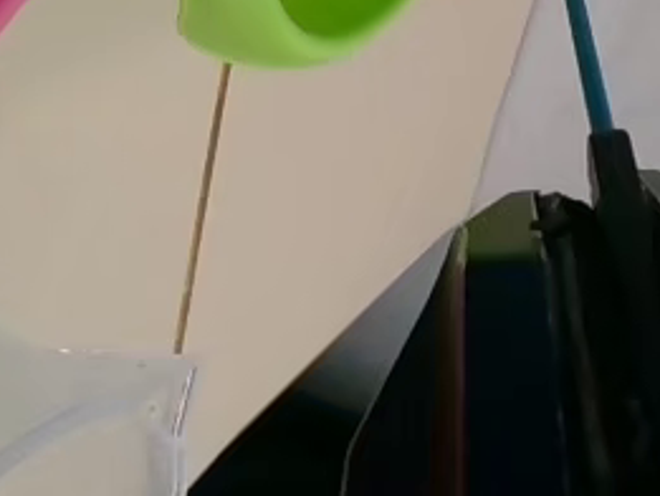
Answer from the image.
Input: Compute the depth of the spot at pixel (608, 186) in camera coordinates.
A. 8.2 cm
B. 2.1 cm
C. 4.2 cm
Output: A.
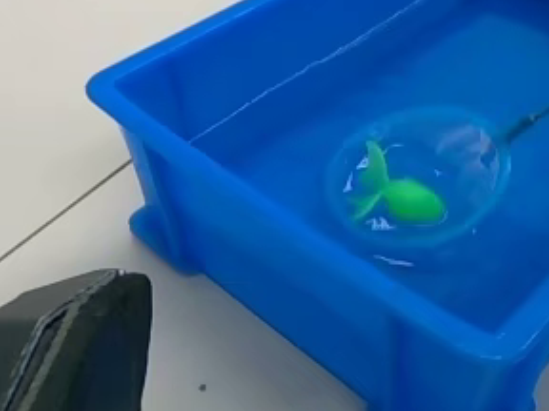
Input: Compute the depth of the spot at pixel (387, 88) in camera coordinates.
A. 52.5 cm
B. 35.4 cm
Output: B.
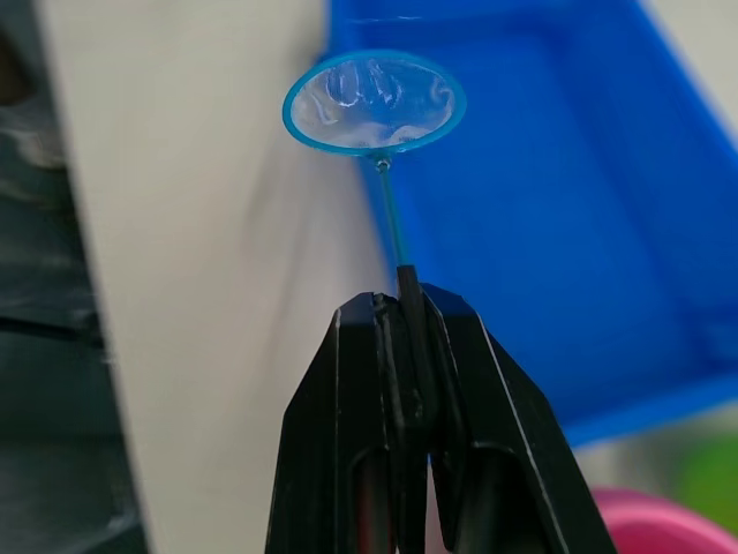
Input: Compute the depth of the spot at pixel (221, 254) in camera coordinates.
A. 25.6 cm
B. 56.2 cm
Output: A.
